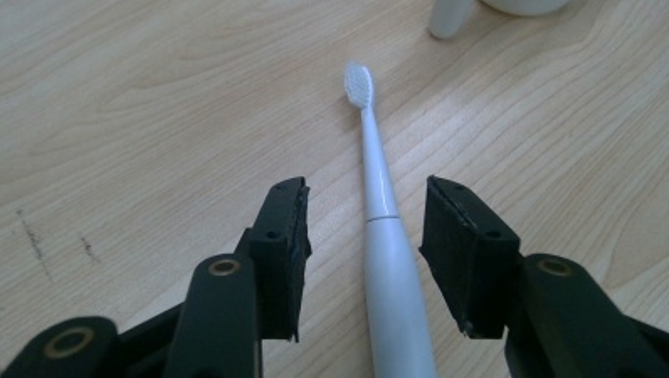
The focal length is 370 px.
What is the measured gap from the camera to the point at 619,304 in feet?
0.555

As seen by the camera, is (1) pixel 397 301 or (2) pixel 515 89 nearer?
(1) pixel 397 301

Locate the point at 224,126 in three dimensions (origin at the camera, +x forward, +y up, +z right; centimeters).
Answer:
(19.1, 3.3, -5.8)

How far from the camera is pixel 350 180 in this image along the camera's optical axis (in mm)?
184

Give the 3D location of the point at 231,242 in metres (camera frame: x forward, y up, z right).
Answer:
(0.174, -0.026, -0.050)

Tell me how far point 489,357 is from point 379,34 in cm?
17.5

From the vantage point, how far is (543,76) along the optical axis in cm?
20.2

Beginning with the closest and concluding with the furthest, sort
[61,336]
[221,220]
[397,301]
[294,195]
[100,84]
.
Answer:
[61,336] < [294,195] < [397,301] < [221,220] < [100,84]

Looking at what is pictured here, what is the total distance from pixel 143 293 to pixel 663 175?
262 mm

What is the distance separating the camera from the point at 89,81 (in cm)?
19.8

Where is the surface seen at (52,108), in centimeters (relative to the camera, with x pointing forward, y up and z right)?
(19.3, 4.4, -15.4)

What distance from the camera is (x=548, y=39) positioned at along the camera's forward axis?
0.209 metres

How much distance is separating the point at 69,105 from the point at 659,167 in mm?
313

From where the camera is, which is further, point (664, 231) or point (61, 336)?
point (664, 231)

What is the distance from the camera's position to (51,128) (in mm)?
190

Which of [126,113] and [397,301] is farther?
[126,113]

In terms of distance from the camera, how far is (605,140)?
0.630 feet

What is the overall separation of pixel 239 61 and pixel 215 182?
7.2 cm

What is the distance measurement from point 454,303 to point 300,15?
18.8cm

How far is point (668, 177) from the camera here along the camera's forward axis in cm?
18.7

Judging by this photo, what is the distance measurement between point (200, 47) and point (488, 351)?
215 mm

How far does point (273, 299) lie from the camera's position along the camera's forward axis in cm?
7.6

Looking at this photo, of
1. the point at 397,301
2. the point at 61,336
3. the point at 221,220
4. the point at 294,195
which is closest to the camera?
the point at 61,336
